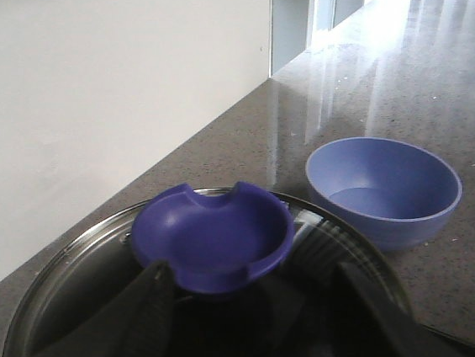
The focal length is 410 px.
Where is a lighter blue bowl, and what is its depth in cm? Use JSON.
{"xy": [393, 189], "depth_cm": 48.0}
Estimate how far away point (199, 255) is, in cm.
15.6
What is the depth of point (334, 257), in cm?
20.1
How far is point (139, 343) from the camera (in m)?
0.085
